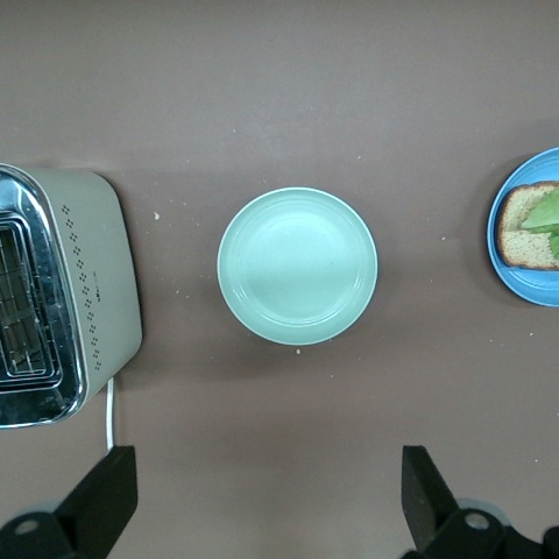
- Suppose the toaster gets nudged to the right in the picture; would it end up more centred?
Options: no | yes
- yes
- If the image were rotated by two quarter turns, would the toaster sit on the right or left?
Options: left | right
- right
